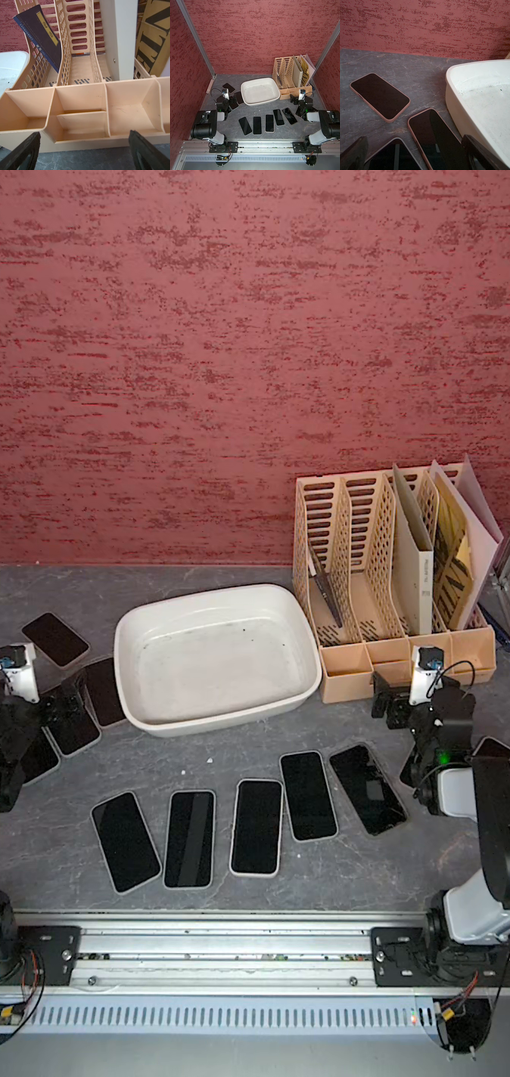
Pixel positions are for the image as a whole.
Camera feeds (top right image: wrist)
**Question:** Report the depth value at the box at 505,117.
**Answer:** 25.0cm

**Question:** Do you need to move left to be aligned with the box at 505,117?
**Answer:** Nope

